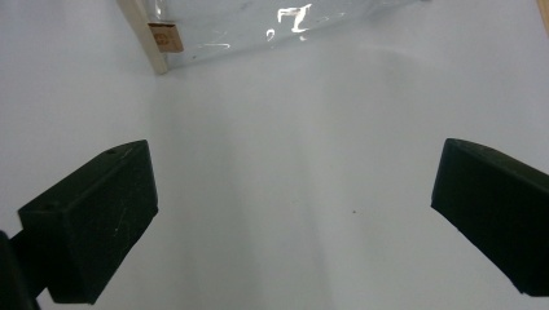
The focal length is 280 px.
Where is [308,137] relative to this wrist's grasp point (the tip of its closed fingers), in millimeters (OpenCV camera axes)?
(20, -21, 125)

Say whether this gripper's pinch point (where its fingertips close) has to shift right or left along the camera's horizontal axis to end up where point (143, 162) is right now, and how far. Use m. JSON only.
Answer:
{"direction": "left", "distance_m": 0.047}

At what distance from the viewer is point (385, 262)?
230 mm

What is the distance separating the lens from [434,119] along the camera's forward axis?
0.24m

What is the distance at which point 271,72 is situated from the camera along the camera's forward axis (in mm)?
242

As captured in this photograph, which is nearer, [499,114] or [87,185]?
[87,185]

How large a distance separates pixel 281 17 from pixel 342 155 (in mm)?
131

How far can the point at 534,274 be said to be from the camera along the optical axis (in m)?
0.06

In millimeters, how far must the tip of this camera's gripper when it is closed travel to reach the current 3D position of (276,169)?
124

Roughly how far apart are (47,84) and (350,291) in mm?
310

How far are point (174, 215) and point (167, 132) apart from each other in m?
0.07

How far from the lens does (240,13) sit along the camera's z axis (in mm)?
245

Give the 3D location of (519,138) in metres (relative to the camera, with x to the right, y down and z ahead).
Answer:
(0.209, -0.014, 0.237)

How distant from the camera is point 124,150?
0.08 m

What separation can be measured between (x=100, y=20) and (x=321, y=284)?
0.30m

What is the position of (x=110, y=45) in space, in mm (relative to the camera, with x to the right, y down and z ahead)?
(-142, -95, 243)

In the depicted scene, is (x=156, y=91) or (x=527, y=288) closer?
(x=527, y=288)

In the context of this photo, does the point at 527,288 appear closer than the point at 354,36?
Yes

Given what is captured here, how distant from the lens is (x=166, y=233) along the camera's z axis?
23.2 centimetres

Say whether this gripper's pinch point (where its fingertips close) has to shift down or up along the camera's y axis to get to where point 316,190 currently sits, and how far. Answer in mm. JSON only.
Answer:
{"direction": "down", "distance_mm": 23}

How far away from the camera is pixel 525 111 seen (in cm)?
23.8

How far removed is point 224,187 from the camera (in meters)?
0.23

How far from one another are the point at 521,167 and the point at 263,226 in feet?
0.61

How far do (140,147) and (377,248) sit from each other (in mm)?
210

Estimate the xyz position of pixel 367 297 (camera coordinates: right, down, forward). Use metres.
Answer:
(0.076, 0.117, 0.228)
